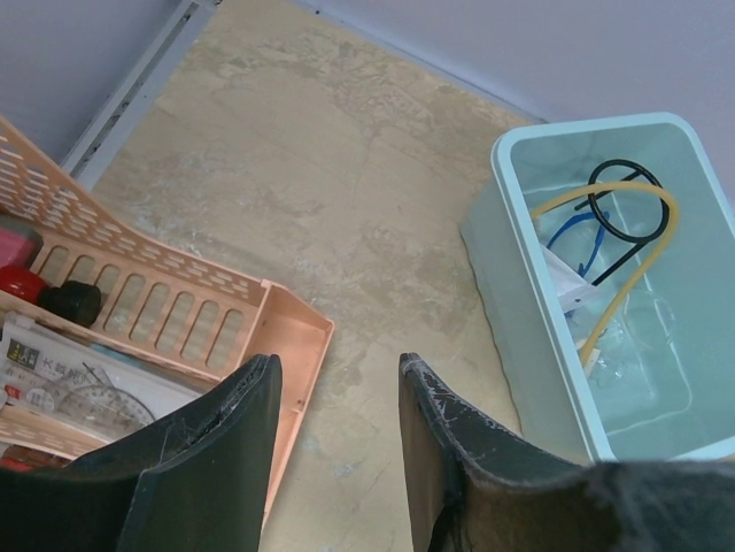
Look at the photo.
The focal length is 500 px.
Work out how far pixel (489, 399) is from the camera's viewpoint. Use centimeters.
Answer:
49.1
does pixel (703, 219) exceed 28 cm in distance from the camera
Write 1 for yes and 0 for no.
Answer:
1
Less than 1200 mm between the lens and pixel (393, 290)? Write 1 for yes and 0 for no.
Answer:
1
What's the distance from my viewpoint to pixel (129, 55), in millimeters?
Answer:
536
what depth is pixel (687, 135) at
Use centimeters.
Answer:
45.3
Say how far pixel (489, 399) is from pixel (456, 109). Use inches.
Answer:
13.2
